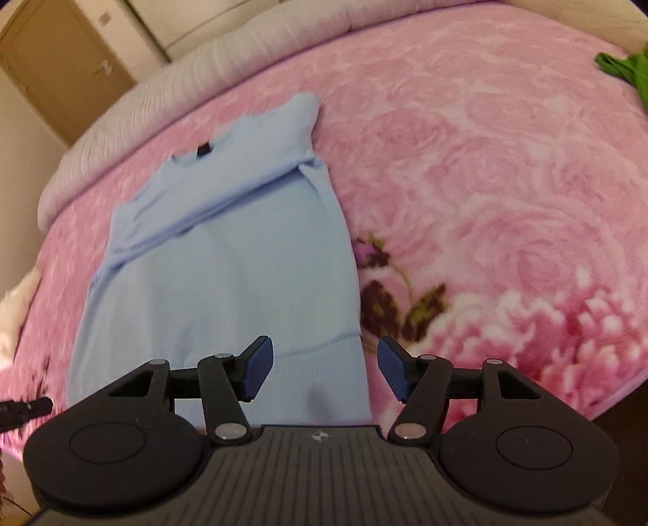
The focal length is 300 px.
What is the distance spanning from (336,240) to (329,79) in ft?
1.446

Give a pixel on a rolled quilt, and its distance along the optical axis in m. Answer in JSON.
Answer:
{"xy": [203, 81], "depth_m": 0.694}

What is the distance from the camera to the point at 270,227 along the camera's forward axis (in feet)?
1.029

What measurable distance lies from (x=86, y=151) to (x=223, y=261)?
100.0cm

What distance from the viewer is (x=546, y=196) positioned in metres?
0.206

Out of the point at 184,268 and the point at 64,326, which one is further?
the point at 64,326

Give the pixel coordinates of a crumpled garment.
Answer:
(628,71)

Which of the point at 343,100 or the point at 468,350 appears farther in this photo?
the point at 343,100

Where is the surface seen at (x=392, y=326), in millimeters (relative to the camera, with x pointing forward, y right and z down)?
(204, 48, 35)

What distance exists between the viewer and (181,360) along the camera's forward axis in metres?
0.255

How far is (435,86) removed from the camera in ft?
1.210

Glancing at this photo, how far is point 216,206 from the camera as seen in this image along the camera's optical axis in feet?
1.199

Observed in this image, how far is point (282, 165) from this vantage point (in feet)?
1.126

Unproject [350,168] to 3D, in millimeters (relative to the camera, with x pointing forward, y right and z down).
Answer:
(324, 31, -121)

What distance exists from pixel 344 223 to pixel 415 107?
0.238 metres

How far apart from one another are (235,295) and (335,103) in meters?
0.354

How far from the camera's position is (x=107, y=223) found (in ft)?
1.911

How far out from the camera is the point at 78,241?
0.635m

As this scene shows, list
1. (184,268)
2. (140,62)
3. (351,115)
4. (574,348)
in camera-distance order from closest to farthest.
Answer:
(574,348) < (184,268) < (351,115) < (140,62)
